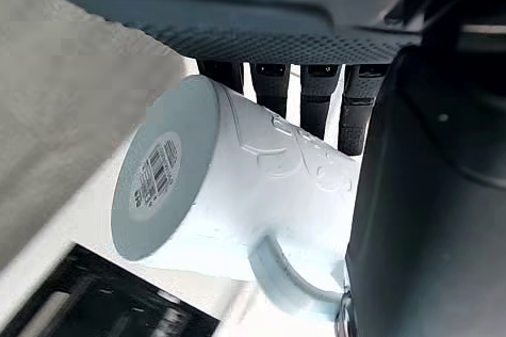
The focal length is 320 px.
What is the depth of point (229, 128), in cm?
9.4
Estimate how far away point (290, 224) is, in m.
0.10
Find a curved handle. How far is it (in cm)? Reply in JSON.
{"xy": [288, 290], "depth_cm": 9.3}
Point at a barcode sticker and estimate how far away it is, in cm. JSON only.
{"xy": [156, 178], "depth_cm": 10.5}
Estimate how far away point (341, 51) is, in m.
0.08
